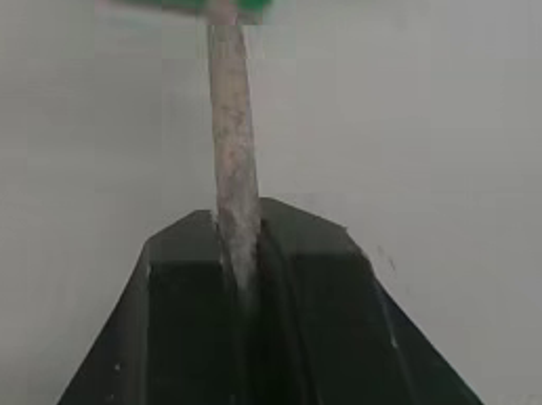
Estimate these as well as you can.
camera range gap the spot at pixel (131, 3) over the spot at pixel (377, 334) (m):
0.08
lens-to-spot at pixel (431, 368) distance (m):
0.07
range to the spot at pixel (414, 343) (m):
0.07
